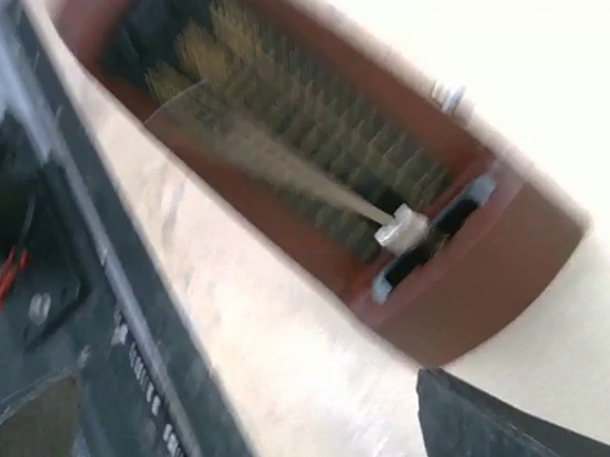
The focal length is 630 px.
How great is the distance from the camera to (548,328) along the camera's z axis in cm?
25.5

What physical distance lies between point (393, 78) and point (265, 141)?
44 millimetres

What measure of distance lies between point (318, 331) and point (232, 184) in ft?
0.502

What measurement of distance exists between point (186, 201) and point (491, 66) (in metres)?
0.186

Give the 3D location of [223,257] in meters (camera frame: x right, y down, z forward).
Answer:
(-0.046, 0.017, 0.349)

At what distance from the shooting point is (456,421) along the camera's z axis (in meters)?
0.123

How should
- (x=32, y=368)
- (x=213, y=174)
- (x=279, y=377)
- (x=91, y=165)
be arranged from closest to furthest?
(x=213, y=174)
(x=279, y=377)
(x=32, y=368)
(x=91, y=165)

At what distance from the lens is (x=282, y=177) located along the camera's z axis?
17.2cm

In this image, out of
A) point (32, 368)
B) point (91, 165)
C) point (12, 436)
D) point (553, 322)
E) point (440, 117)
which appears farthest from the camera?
point (91, 165)

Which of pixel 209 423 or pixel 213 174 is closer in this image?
pixel 213 174

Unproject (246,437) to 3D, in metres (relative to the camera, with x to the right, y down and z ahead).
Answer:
(-0.030, 0.105, 0.309)

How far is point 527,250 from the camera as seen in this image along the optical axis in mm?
233

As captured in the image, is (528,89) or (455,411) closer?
(455,411)

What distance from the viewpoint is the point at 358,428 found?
282 mm

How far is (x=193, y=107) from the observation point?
0.146 m

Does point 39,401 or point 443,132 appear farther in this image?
point 443,132

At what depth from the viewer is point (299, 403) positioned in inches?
11.81

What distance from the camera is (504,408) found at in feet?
0.378

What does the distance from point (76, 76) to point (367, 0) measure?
247 millimetres

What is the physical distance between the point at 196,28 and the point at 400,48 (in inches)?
8.33

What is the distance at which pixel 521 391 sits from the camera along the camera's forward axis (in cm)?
25.3

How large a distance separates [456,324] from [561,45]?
0.447 feet

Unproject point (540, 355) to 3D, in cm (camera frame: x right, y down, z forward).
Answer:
(9.2, 5.0, 25.3)
